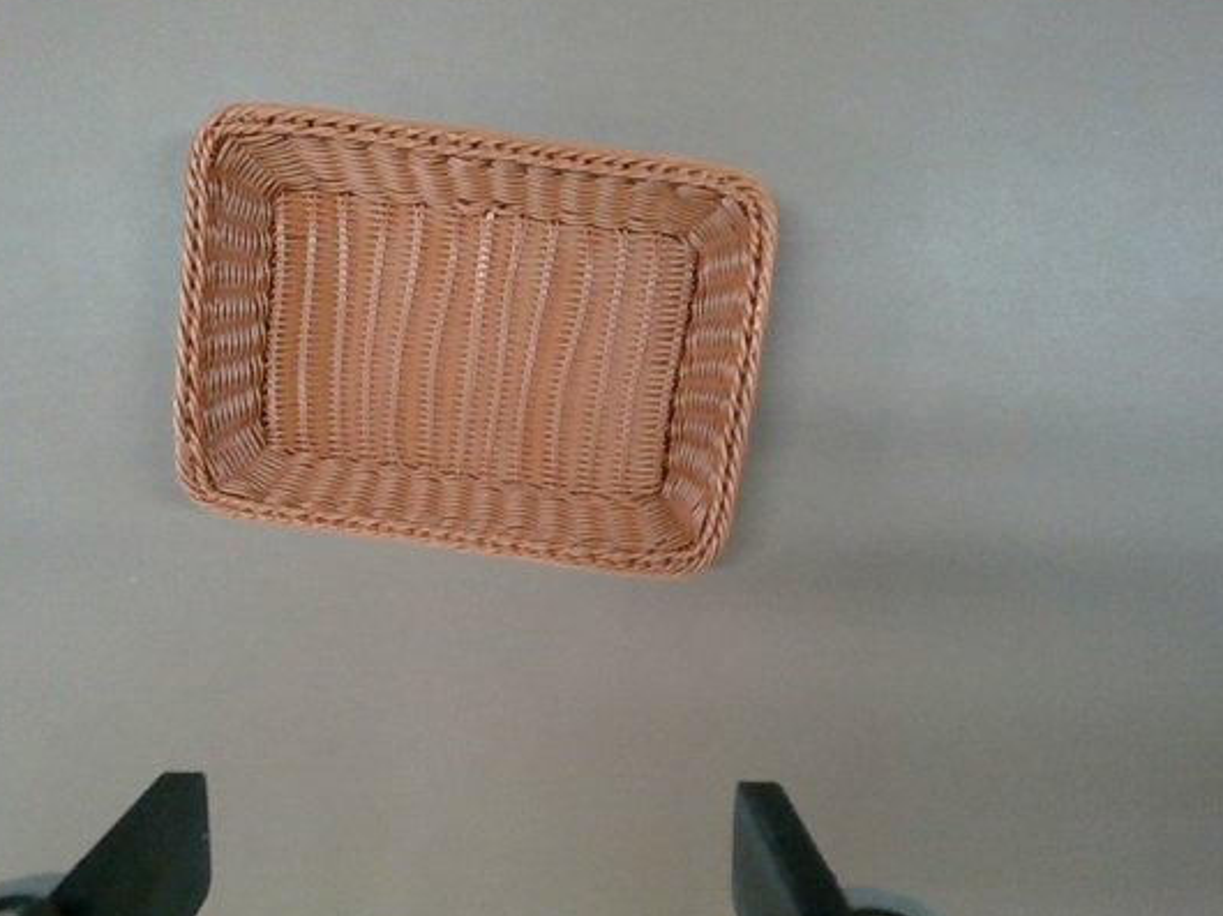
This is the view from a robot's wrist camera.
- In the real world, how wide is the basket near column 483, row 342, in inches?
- About 10 in
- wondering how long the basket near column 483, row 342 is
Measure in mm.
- About 345 mm
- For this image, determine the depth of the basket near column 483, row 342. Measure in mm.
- About 589 mm
